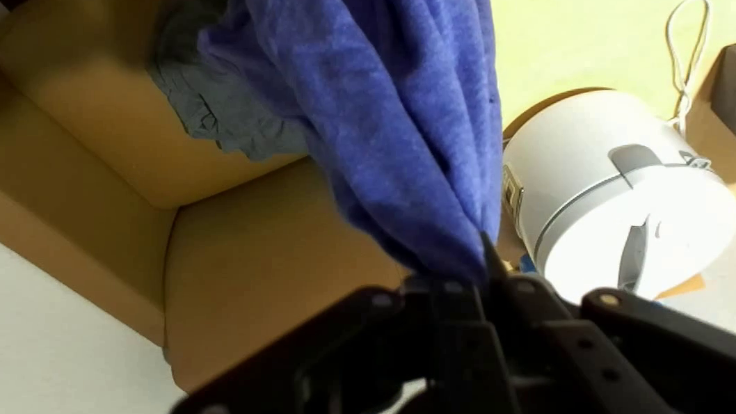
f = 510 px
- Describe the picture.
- A black gripper holds a blue cloth above a brown seat, with a grey cloth behind it and a white lidded appliance to the right.
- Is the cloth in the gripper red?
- No, the cloth in the gripper is blue.
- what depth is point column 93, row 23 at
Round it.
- about 95 centimetres
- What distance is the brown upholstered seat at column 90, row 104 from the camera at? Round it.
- about 104 centimetres
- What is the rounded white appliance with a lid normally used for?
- Cooking rice
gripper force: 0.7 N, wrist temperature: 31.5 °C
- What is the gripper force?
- 0.7 N
